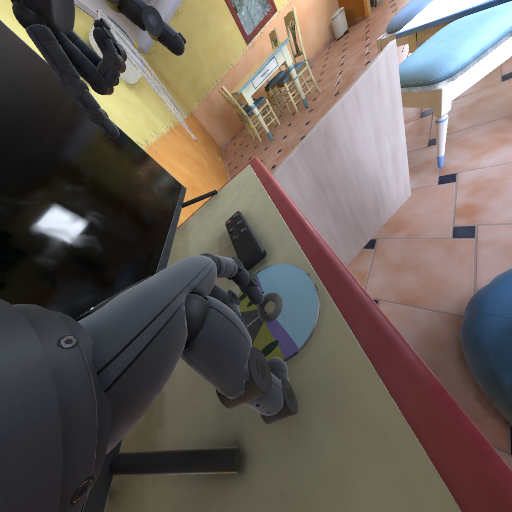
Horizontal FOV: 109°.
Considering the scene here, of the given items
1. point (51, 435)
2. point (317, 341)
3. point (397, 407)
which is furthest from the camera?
point (317, 341)

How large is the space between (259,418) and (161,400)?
0.161 meters

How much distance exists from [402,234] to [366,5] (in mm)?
5253

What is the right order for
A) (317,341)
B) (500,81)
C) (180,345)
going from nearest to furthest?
(180,345)
(317,341)
(500,81)

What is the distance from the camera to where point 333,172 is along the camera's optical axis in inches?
24.61

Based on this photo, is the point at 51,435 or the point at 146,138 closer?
the point at 51,435

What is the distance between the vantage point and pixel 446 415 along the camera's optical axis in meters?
0.102

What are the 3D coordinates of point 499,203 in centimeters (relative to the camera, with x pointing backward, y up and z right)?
(-77.7, 22.6, 104.8)

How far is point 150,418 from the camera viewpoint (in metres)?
0.235

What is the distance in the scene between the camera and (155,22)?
0.173m

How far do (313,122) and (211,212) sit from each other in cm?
264.1

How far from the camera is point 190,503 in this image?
0.155m

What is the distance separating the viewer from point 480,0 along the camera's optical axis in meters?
0.822

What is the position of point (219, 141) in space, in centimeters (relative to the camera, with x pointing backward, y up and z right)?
(-489.8, 310.6, -99.0)

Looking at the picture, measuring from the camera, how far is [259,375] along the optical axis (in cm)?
9.2

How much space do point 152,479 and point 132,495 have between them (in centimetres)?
3.3

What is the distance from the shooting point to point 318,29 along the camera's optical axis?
392.2 cm

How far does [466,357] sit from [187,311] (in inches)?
35.80

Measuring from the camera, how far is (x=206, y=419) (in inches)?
7.36

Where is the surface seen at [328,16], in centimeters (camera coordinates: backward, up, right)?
(-382.9, 508.0, 153.8)

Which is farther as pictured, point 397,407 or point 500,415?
point 500,415

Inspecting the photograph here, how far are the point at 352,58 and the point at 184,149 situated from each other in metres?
3.051

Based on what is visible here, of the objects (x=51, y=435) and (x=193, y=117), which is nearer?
(x=51, y=435)
